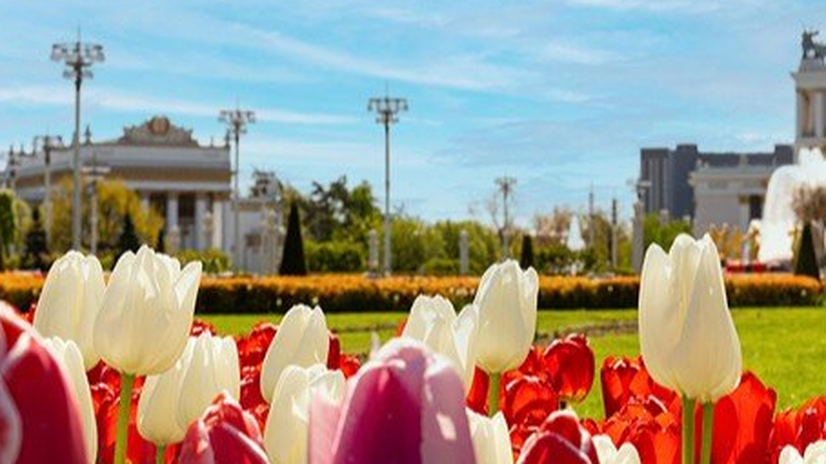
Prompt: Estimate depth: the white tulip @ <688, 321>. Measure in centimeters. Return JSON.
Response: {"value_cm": 99.3}

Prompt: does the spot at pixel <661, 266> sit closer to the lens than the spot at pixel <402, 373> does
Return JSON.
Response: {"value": false}

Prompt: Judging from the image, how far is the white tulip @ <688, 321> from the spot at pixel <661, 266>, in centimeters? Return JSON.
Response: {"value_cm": 2.7}

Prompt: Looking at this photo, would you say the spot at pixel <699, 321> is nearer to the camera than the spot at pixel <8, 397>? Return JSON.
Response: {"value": false}

